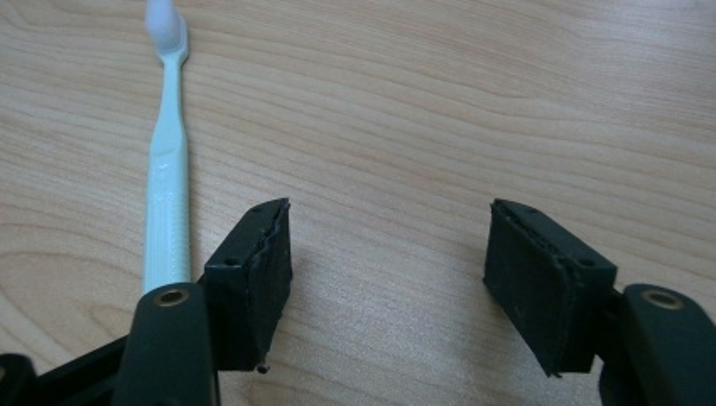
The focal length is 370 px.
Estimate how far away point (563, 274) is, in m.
0.06
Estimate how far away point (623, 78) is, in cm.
15.0
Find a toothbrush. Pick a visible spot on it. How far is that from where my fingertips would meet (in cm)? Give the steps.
Where the fingertips would meet: pixel (386, 224), depth ≈ 11.2 cm
Toothbrush: pixel (168, 271), depth ≈ 10.3 cm
Ahead = object depth − fingertip depth = 10.3 − 11.2 = -0.9 cm
Right of the fingertips ≈ -6.2 cm
Down from the fingertips ≈ 1.3 cm
Straight-line distance = √(ahead² + right² + down²) = √((-0.9)² + (-6.2)² + 1.3²) = 6.4 cm
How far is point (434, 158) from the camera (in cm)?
12.9
